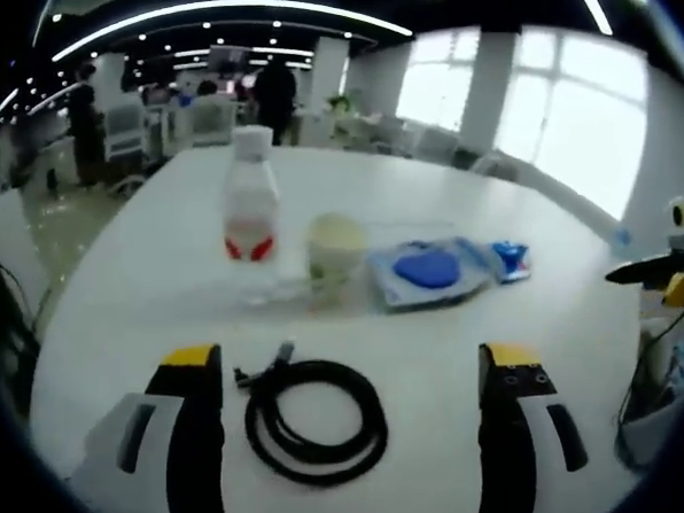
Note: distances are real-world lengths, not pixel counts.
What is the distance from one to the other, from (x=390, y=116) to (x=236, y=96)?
6.508 feet

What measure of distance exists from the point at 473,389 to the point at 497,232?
1.566ft

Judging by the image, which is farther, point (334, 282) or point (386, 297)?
point (386, 297)

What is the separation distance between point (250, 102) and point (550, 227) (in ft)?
9.38

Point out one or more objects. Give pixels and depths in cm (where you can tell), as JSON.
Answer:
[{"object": "blue pouch", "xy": [433, 271], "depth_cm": 32.5}, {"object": "cable", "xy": [315, 421]}, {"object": "bench", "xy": [144, 263], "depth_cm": 25.3}]

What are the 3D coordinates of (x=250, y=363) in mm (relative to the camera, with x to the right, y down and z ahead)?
(-81, 96, 192)

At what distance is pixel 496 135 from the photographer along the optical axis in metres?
2.18

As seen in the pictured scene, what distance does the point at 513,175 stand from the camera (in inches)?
81.81

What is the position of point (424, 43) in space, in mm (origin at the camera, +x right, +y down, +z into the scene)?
(1424, -3723, 2854)

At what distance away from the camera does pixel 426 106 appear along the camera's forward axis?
10.638 ft

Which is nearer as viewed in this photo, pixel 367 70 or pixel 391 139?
pixel 391 139

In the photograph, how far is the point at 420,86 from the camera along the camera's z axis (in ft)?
10.66

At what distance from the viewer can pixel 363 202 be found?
52.0cm

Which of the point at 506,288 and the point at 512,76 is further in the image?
the point at 512,76

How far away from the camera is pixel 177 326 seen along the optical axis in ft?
0.66

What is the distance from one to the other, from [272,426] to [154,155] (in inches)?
138.53

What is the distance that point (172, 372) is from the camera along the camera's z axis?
67mm

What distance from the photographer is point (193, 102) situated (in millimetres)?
1564
